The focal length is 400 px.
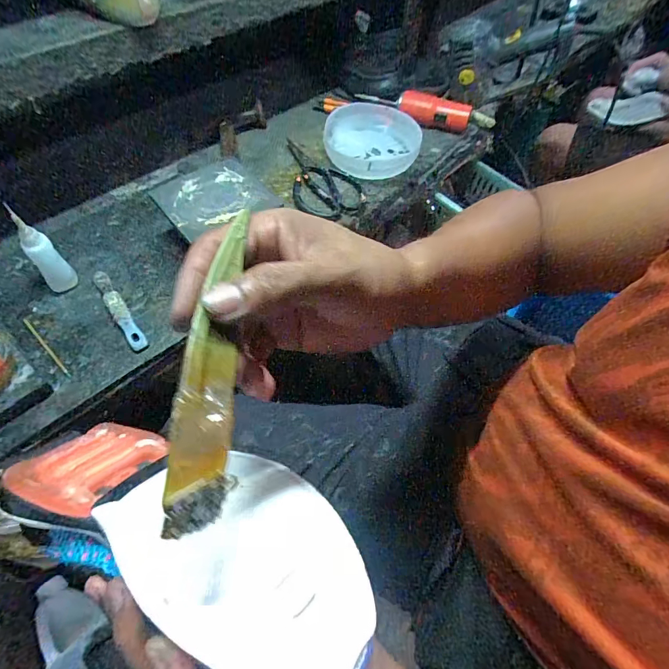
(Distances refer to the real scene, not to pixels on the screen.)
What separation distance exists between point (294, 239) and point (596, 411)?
0.227 meters

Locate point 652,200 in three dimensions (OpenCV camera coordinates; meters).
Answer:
(0.234, -0.099, 0.298)

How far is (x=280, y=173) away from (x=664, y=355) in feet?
1.700

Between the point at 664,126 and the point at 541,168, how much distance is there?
0.244m

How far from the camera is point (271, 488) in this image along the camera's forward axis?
21.6 centimetres

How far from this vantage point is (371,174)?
0.585 meters

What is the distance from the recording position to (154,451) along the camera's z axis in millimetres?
261

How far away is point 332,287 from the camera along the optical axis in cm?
18.7

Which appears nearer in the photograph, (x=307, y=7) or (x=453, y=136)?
(x=307, y=7)

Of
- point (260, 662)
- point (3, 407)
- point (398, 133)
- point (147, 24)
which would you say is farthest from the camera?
point (398, 133)

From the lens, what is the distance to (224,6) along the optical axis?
1.691 ft

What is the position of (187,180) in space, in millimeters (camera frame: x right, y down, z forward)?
(-180, -188, 494)

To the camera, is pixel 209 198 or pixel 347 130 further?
pixel 347 130

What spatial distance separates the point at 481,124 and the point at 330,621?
0.763 metres

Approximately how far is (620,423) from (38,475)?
34.4cm

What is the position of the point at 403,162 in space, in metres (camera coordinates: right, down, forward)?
(0.103, -0.253, 0.597)

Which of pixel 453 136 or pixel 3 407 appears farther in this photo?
pixel 453 136

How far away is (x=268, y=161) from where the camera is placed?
2.014ft

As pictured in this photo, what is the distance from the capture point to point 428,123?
67.9 cm

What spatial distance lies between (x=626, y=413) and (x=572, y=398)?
2.10 inches

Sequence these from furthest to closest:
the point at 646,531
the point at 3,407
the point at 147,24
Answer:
the point at 147,24 > the point at 3,407 > the point at 646,531

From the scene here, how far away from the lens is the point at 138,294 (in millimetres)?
491

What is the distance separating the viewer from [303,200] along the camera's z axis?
573 mm
